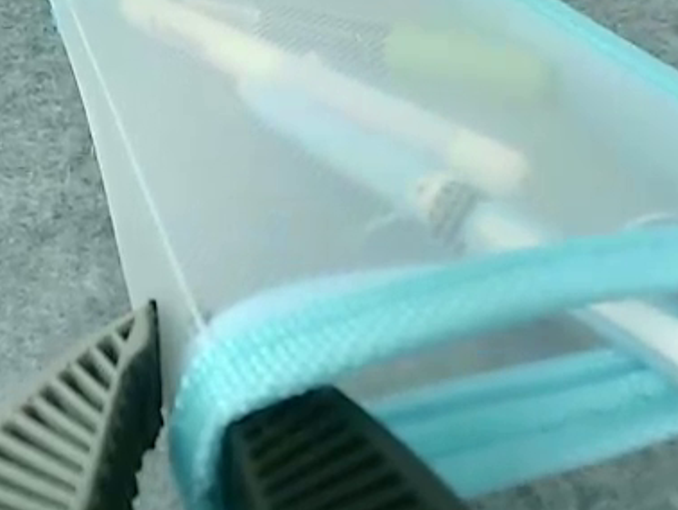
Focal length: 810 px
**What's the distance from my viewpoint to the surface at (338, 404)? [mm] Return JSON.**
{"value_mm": 103}

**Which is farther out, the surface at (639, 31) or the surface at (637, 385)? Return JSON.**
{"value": "surface at (639, 31)"}

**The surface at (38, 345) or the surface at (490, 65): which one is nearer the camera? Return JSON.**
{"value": "surface at (38, 345)"}

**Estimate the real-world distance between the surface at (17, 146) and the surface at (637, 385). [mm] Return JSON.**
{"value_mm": 161}

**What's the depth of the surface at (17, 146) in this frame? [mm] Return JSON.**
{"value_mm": 212}

